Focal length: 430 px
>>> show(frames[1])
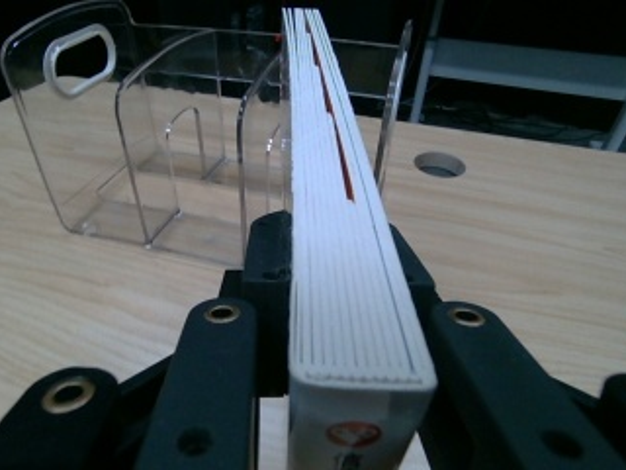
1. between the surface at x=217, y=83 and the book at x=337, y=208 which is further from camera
surface at x=217, y=83
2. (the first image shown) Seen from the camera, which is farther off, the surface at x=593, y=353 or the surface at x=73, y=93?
surface at x=73, y=93
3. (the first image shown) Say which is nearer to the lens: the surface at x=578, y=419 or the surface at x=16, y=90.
surface at x=578, y=419
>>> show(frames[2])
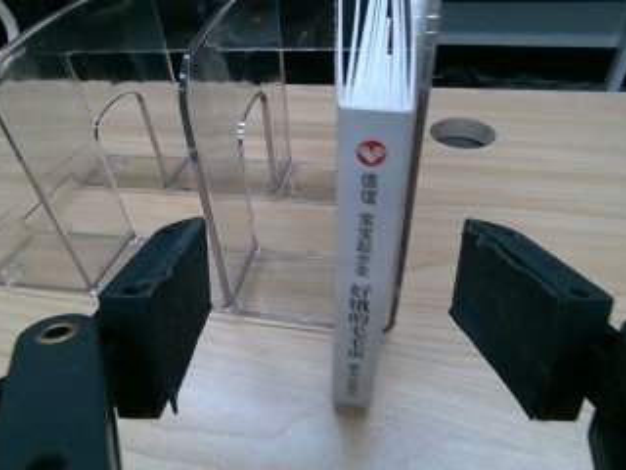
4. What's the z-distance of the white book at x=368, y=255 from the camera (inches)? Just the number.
4.8
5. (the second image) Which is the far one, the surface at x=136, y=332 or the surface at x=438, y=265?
surface at x=438, y=265
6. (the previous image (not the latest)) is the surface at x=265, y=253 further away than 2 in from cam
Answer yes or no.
Yes
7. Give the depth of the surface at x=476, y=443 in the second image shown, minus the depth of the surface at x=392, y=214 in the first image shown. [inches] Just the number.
-7.8
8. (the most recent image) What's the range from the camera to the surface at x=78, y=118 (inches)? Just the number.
8.0
